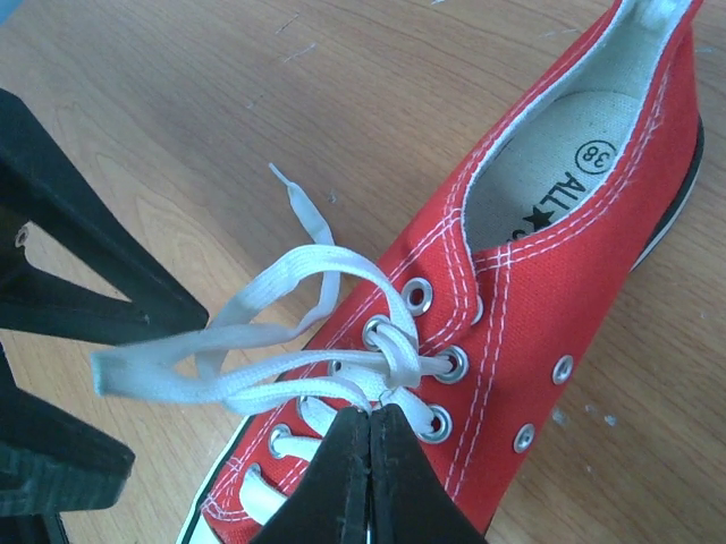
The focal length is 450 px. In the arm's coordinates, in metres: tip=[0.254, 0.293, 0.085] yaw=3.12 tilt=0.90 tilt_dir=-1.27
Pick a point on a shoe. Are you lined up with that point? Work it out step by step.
Shoe: pixel (472, 322)
Going straight down, the gripper lands at: (368, 428)
Error right in the picture ≈ 0.022 m
Error up in the picture ≈ 0.024 m
Picture right, in the arm's axes = (cos(yaw), sin(yaw)) = (cos(3.12), sin(3.12)) = (-1.000, 0.022)
Picture up, in the arm's axes = (-sin(yaw), cos(yaw)) = (-0.022, -1.000)
Move = error right · picture right + error up · picture up = 0.022 · (-1.000, 0.022) + 0.024 · (-0.022, -1.000) = (-0.023, -0.024) m
Goal = tip + move = (0.254, 0.293) + (-0.023, -0.024) = (0.231, 0.269) m
Length of the move = √((-0.023)² + (-0.024)²) = 0.033 m
Lined up (within 0.02 m)? 0.033 ≥ 0.02, so no
